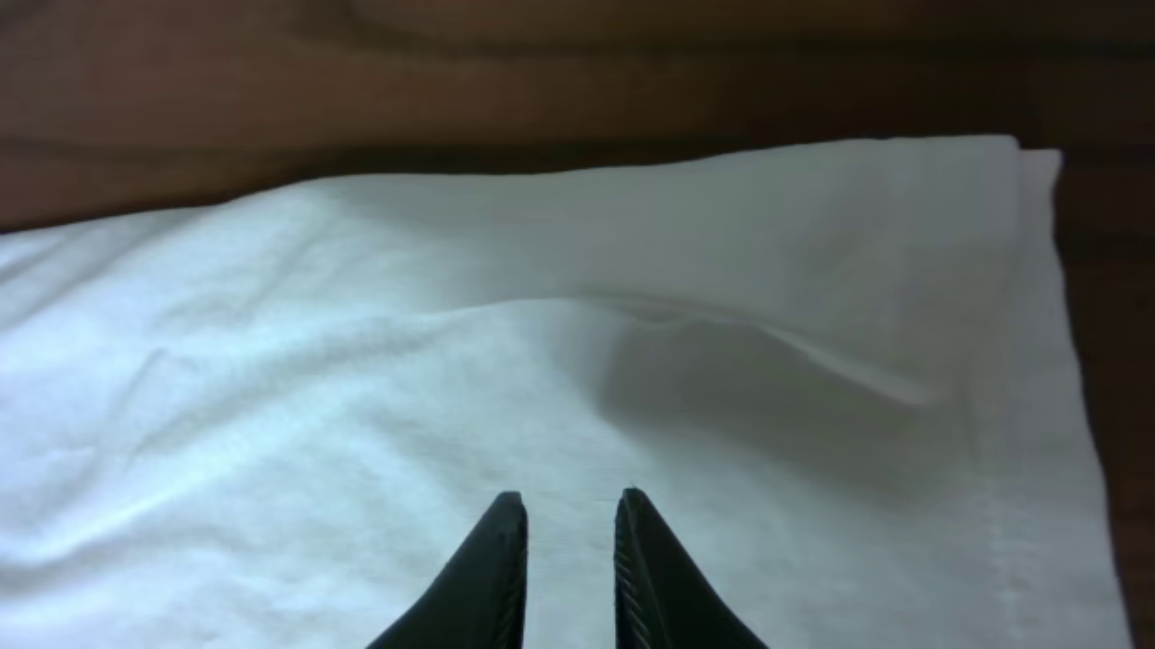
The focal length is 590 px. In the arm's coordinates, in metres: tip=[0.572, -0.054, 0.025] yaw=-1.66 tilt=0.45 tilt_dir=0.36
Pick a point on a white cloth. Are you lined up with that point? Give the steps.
White cloth: pixel (452, 309)
Where the gripper would land: (602, 480)
Offset right in the image ≈ -0.033 m
Offset up in the image ≈ 0.036 m
Image right, in the arm's axes = (cos(yaw), sin(yaw)) = (cos(-1.66), sin(-1.66)) = (-0.089, -0.996)
Image up, in the arm's axes = (-sin(yaw), cos(yaw)) = (0.996, -0.089)
Move = offset right × image right + offset up × image up = -0.033 × (-0.089, -0.996) + 0.036 × (0.996, -0.089) = (0.039, 0.030) m
Goal = tip + move = (0.572, -0.054) + (0.039, 0.030) = (0.611, -0.024) m
Distance to move = √(0.039² + 0.030²) = 0.049 m
Lined up (within 0.02 m)? 0.049 ≥ 0.02, so no
